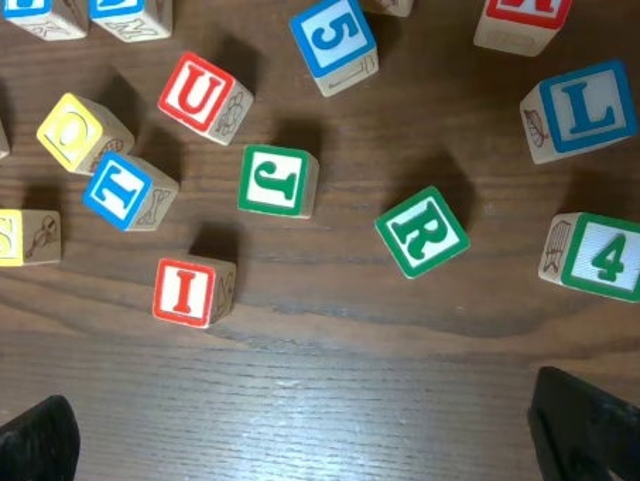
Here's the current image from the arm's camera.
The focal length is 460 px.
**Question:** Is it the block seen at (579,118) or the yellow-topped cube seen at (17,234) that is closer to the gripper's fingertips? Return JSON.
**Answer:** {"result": "block"}

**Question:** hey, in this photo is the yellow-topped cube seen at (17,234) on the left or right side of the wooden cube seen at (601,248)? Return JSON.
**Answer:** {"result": "left"}

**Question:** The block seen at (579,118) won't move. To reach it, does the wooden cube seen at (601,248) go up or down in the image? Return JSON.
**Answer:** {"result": "up"}

